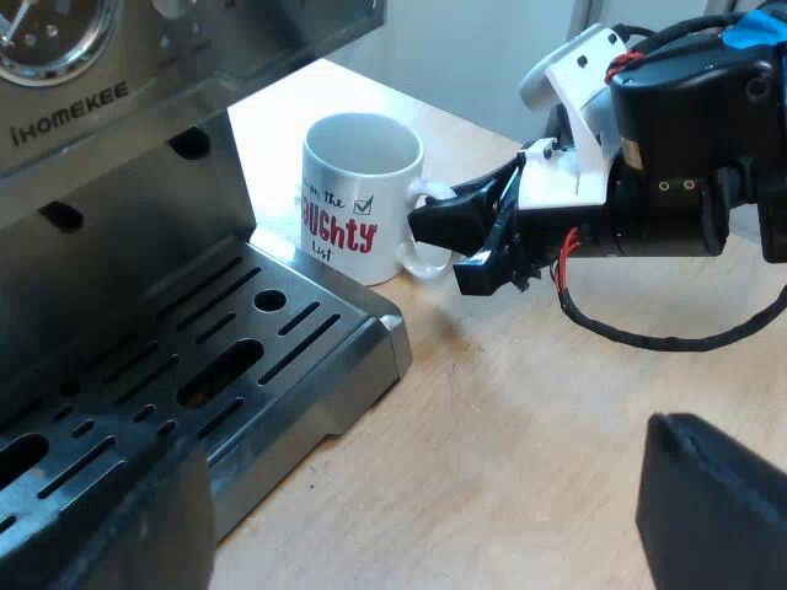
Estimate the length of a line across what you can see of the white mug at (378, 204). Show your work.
True span ≈ 11.5 cm
Edge pixels: (378, 114), (378, 283)
Apparent span = 283 − 114 = 169 px
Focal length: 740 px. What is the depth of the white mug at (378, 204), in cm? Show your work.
Distance = focal length × true span ÷ apparent span = 740 × 11.5 ÷ 169 = 50.4 cm
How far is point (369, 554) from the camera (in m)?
0.388
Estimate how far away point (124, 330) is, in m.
0.410
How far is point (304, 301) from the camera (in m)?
0.435
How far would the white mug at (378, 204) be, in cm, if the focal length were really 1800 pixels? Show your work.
Distance = focal length × true span ÷ apparent span = 1800 × 11.5 ÷ 169 = 122.5 cm
